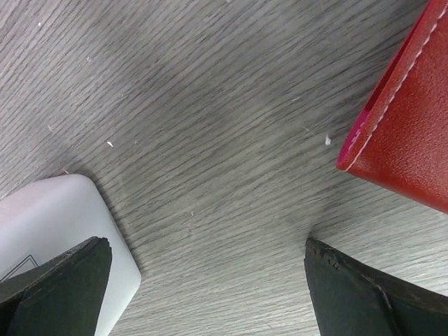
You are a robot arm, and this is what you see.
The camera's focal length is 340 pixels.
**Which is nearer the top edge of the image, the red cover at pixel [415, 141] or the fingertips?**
the red cover at pixel [415, 141]

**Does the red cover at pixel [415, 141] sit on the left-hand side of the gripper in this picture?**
no

